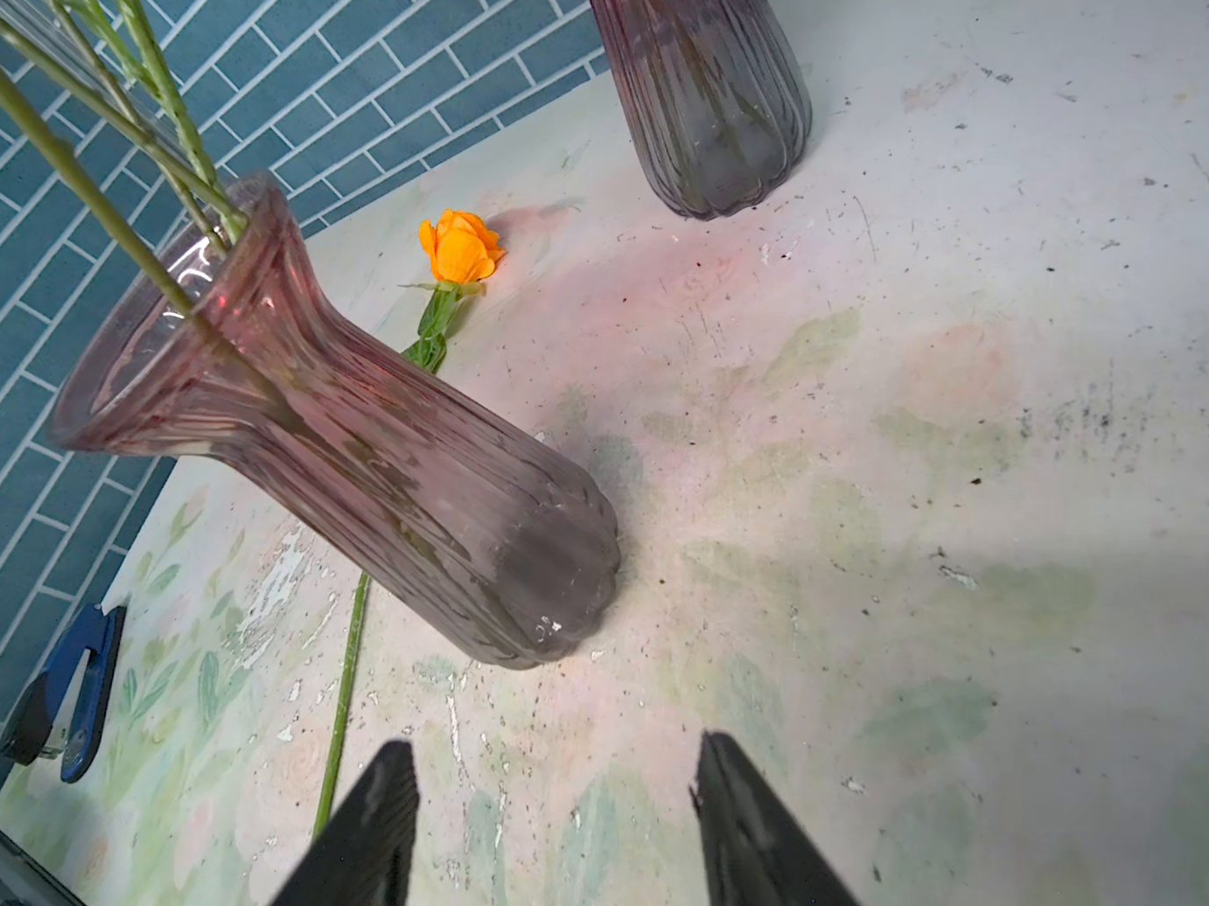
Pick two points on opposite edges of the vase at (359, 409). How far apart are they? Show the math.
Physical span ≈ 22.2 cm
Edges: (129, 290), (617, 543)
Span in the image = sqrt((617 - 129)^2 + (543 - 290)^2) = 550 px
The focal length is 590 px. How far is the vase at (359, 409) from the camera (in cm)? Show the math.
Depth = focal length * physical span / span in the image = 590 * 22.2 / 550 = 23.8 cm
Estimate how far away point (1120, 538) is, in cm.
19.8
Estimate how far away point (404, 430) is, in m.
0.214
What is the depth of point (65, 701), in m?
0.507
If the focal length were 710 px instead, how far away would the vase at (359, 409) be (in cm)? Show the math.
Depth = focal length * physical span / span in the image = 710 * 22.2 / 550 = 28.7 cm
